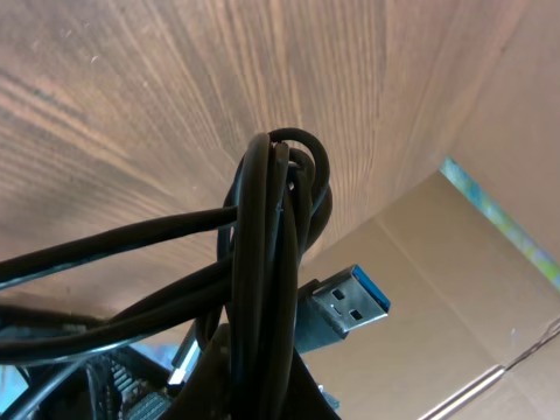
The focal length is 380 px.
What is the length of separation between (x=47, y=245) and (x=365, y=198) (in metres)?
0.632

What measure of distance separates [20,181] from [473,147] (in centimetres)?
84.7

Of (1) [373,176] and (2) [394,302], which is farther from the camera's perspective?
(2) [394,302]

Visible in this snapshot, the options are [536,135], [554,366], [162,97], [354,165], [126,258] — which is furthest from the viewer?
[554,366]

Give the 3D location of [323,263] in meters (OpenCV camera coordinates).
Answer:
(0.111, 0.136, 0.983)

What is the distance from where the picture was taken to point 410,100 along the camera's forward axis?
55.7cm

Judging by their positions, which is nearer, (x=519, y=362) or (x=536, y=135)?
(x=536, y=135)

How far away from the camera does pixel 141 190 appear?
0.357 meters

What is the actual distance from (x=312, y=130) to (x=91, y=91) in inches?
10.62

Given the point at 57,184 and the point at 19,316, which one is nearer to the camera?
the point at 57,184

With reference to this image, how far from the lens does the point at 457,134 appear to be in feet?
2.773

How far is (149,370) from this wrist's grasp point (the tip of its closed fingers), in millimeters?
189

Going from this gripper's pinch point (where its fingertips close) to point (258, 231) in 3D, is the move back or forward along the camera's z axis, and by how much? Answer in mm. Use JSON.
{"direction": "back", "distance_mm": 17}

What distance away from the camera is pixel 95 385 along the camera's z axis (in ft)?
0.746

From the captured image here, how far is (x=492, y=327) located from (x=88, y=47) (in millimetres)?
949

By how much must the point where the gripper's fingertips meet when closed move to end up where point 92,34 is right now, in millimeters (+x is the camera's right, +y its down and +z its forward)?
(-104, -137, 121)

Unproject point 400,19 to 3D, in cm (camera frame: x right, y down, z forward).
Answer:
(12.2, -19.3, 38.8)

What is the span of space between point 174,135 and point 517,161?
699 mm

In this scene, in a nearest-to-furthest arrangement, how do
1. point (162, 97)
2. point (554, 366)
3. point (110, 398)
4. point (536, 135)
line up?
point (110, 398) → point (162, 97) → point (536, 135) → point (554, 366)

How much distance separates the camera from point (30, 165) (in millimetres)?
260

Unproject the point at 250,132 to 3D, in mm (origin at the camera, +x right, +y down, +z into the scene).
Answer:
(-31, -79, 388)

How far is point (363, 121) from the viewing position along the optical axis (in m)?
0.525

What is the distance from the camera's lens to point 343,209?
2.608ft

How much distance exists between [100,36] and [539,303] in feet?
3.258

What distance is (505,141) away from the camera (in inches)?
29.43

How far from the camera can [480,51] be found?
1.858ft

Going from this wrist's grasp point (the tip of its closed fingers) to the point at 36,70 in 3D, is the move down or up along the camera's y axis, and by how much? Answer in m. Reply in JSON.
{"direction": "up", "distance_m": 0.116}
